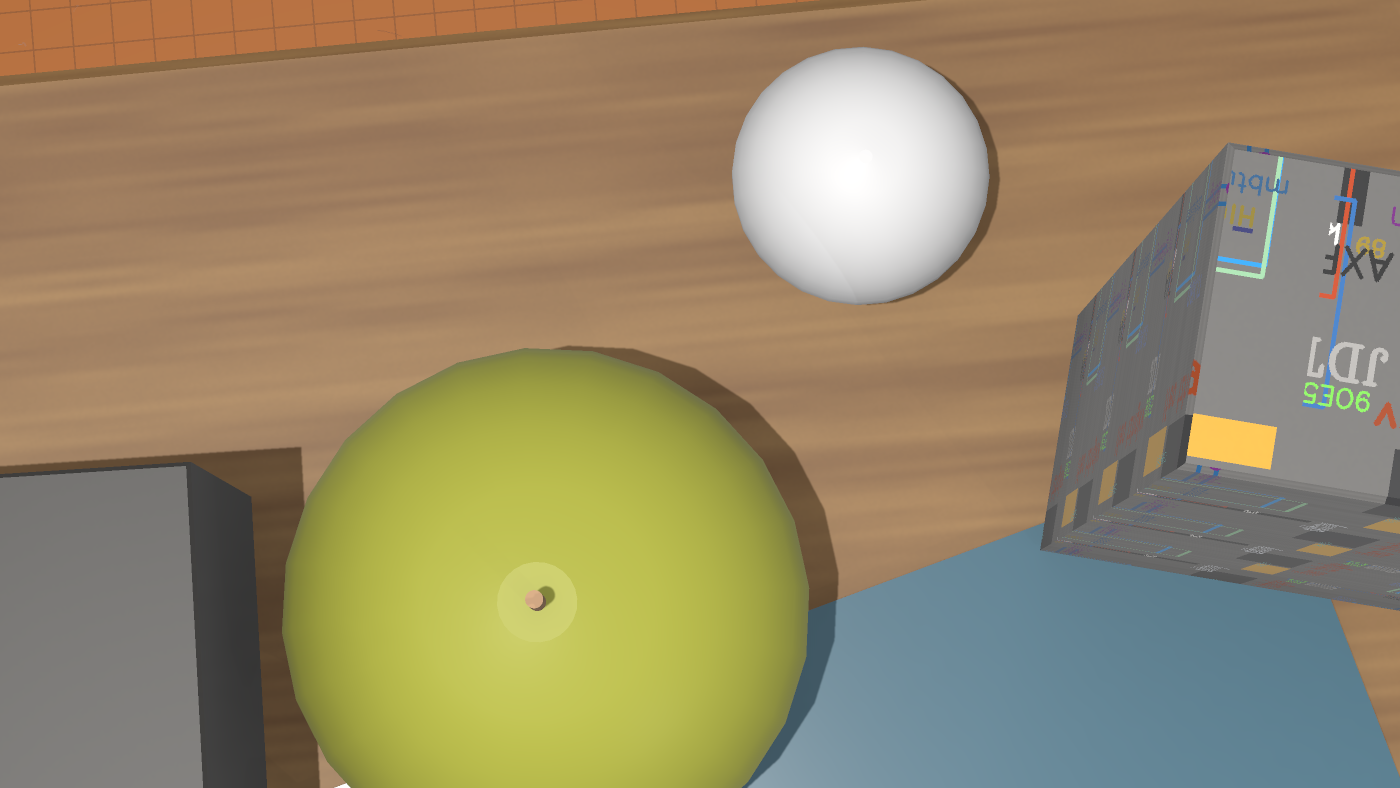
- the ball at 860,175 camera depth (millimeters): 588
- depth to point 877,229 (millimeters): 590
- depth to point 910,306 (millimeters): 626
